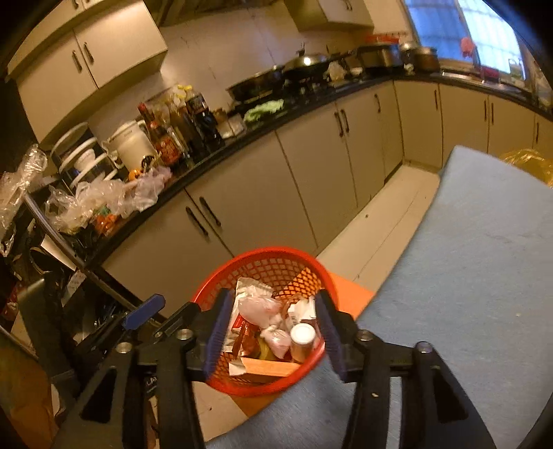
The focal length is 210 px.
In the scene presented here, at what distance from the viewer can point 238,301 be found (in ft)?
0.971

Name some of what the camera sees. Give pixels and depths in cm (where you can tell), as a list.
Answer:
- yellow bag (528, 162)
- white-capped bottle (302, 341): 22.3 cm

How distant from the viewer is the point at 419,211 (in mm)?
1108

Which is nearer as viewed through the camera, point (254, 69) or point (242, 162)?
point (242, 162)

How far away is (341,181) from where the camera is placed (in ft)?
3.432

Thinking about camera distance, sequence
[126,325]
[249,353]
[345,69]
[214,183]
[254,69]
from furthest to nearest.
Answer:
[345,69] > [254,69] > [214,183] > [249,353] > [126,325]

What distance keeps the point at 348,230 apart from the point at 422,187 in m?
0.704

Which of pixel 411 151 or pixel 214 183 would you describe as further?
pixel 411 151

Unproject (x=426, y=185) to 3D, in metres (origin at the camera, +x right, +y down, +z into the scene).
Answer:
(1.124, -0.385, 1.215)

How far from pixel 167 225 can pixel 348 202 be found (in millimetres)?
964

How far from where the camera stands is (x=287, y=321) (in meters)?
0.285

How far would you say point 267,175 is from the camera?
77.2cm

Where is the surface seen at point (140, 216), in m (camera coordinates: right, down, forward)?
(-0.400, -0.067, 0.549)

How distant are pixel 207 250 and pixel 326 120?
0.747m

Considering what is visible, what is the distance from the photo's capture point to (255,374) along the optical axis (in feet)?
0.715

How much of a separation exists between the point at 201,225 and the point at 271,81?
2.328ft

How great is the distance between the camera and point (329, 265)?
43.85 inches

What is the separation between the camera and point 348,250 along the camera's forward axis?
1134mm
